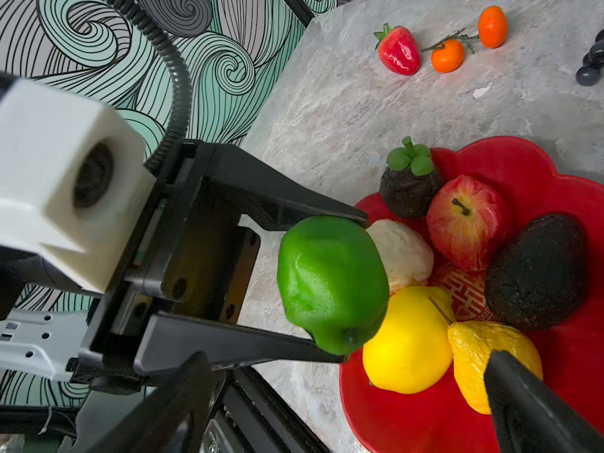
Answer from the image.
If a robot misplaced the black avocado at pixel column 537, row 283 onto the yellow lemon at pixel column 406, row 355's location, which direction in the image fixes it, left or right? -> right
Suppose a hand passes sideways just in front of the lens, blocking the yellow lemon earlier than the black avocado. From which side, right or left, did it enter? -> left
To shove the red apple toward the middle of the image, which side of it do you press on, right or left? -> right
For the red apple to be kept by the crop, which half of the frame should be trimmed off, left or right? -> left
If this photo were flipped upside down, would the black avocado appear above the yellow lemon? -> no
